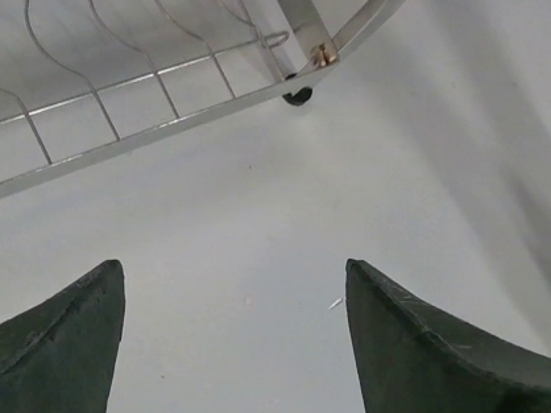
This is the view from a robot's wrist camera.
| farther object (the surface at (87, 292) | the surface at (529, 41)) | the surface at (529, 41) |
| the surface at (454, 61) z distance from camera | 46.1 cm |
| the surface at (459, 94) farther than the surface at (9, 102) by | 14.9 cm |
| depth to the surface at (531, 63) | 50.1 cm |
| the surface at (530, 116) camera range | 48.5 cm |
